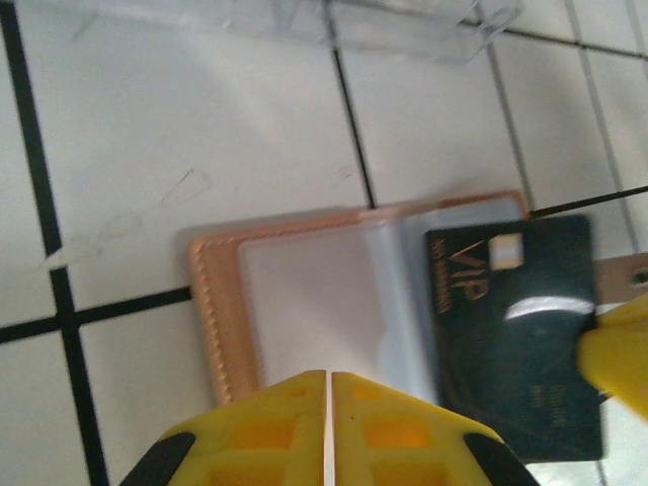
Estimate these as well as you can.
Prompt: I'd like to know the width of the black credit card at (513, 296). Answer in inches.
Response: Approximately 1.8 in.

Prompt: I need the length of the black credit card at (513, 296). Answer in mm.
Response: Looks like 82 mm.

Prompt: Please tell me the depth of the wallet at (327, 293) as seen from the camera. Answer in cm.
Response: 13.1 cm.

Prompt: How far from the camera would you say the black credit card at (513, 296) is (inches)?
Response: About 5.3 in.

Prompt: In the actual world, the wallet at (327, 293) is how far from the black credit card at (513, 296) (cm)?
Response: roughly 6.3 cm

